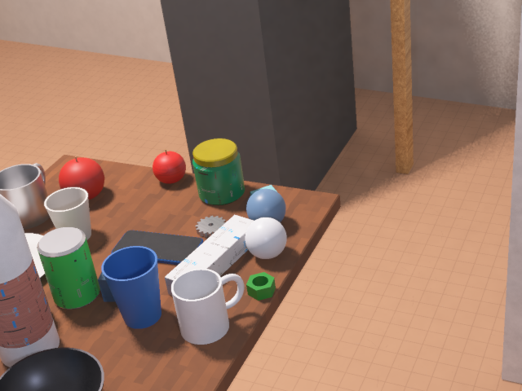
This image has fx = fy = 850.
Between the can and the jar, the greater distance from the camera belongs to the jar.
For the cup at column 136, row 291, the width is 0.07 m.
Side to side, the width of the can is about 0.07 m.
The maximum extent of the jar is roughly 0.12 m.
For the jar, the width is 0.08 m.
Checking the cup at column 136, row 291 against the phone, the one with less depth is the cup.
